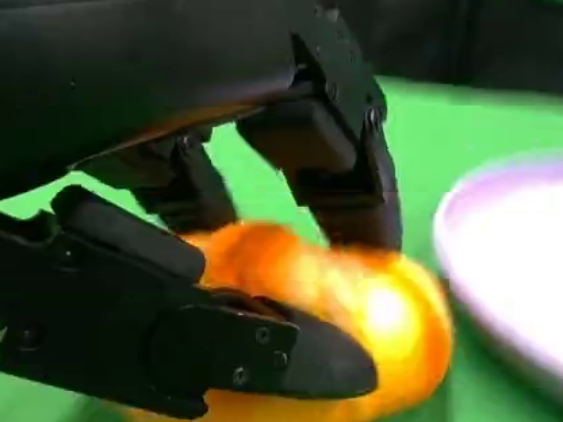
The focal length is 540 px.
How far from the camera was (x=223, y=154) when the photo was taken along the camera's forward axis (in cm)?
36.2

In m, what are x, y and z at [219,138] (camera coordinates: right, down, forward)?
(-0.044, -0.053, 0.394)

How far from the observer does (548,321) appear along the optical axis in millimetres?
190

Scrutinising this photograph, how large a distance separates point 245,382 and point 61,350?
0.113 ft

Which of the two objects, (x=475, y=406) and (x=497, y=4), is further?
(x=497, y=4)

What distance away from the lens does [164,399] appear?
0.308ft

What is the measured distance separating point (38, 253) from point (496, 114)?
0.45 meters

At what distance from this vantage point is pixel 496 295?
0.20m

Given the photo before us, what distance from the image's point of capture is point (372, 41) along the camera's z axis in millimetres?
873

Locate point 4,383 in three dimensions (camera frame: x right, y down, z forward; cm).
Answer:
(-8.6, 5.4, 16.5)

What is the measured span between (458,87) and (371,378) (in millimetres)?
809

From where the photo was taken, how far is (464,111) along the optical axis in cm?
46.7

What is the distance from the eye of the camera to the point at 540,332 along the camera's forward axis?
0.602ft

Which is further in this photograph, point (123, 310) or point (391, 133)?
point (391, 133)

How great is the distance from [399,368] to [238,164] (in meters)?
0.23

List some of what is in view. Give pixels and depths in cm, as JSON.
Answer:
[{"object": "roll", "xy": [393, 330], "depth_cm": 13.7}]

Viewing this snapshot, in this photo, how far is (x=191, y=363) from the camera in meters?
0.10

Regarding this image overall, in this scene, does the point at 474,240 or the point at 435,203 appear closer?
the point at 474,240
